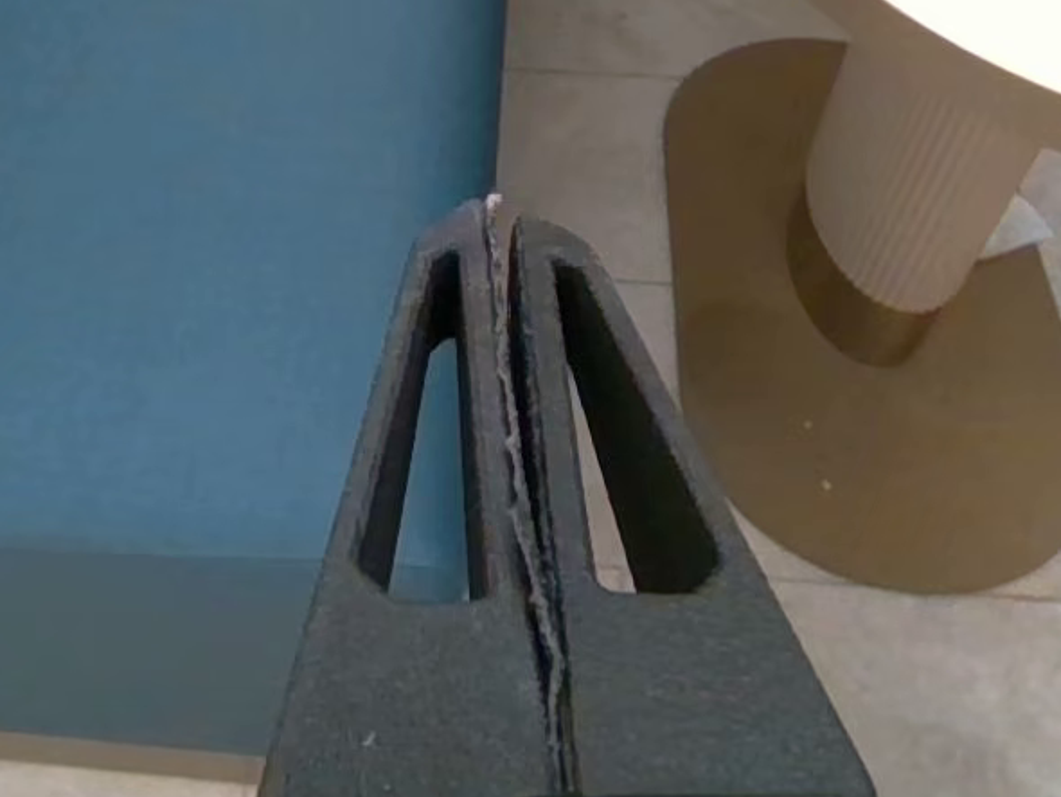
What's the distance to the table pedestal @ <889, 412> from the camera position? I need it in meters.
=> Close to 1.11 m.
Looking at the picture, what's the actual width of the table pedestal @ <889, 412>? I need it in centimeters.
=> Around 40 cm across.
